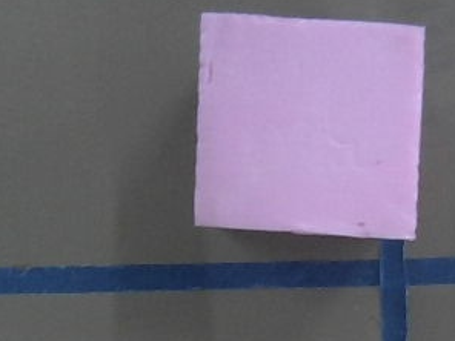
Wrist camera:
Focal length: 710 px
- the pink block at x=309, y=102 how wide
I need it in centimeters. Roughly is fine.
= 6
